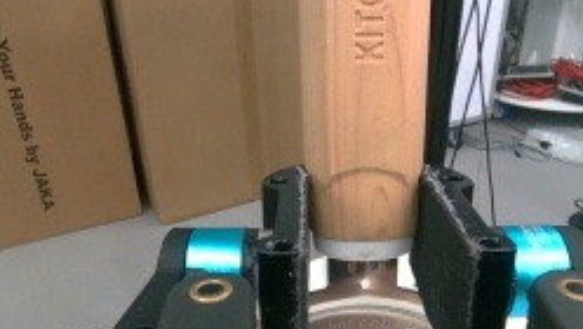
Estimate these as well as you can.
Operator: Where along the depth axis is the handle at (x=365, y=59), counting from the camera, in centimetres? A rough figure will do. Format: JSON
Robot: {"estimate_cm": 10}
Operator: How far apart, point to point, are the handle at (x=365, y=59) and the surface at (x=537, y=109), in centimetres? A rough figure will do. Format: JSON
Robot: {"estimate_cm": 266}
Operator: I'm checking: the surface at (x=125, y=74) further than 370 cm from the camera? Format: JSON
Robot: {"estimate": false}
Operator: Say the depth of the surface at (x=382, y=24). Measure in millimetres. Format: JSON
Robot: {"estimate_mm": 98}
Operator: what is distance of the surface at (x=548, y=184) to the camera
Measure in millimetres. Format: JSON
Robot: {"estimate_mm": 2045}
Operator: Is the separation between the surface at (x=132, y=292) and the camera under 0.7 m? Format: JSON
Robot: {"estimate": false}
